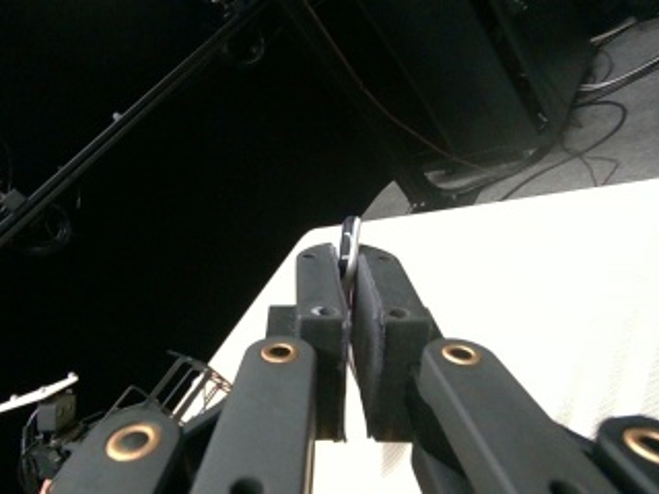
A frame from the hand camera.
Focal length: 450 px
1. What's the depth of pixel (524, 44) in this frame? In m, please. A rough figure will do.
1.49 meters.
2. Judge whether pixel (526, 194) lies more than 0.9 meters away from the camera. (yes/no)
Yes.
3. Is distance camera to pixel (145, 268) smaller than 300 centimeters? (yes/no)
Yes.
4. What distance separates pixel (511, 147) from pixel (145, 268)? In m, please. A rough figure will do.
1.34 meters.
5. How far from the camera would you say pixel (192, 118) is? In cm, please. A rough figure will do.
130 centimeters.
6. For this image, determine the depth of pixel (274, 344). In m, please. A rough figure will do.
0.07 meters.
